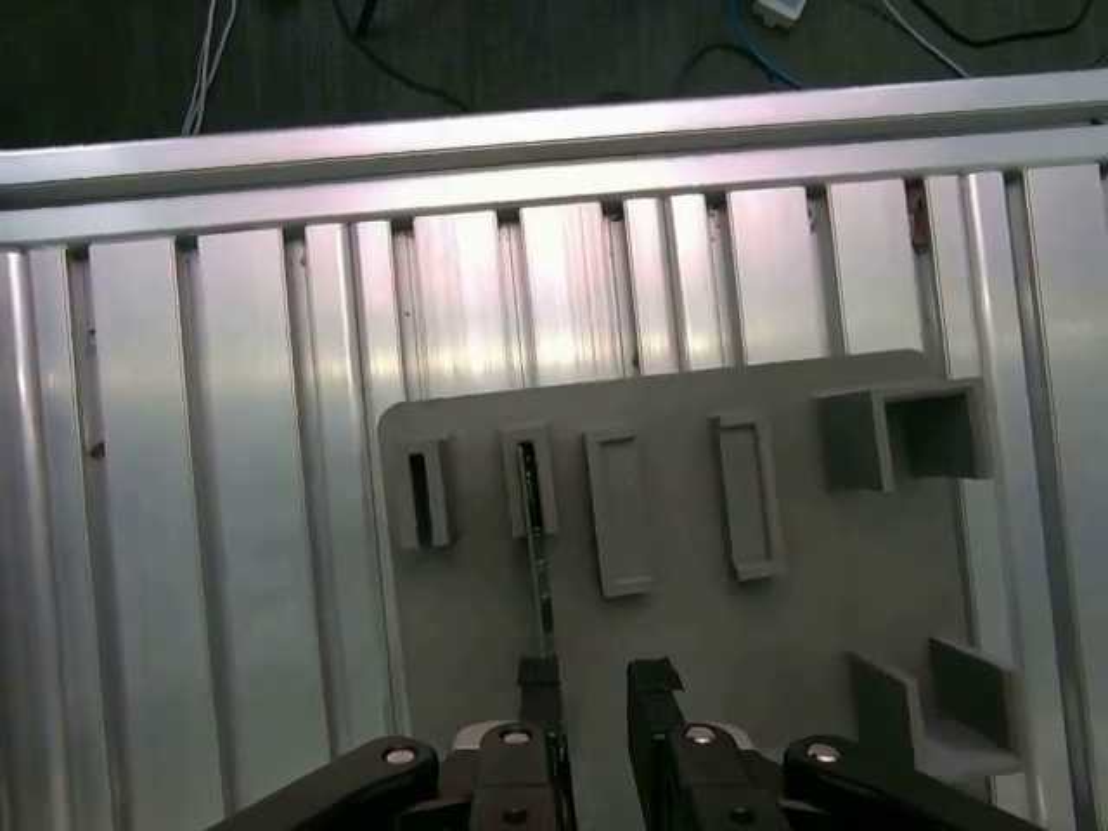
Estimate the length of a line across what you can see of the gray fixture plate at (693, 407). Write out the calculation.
Physical size: about 20.5 cm
Opposite edges: (403, 626), (959, 568)
Apparent size = sqrt((959 - 403)^2 + (626 - 568)^2) = 559 px
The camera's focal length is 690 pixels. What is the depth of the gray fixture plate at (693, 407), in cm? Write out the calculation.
Depth = focal length * physical size / apparent size = 690 * 20.5 / 559 = 25.3 cm
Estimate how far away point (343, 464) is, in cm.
25.2
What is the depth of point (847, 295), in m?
0.26
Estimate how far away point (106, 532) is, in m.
0.25
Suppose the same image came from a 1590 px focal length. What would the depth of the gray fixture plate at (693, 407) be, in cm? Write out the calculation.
Depth = focal length * physical size / apparent size = 1590 * 20.5 / 559 = 58.3 cm
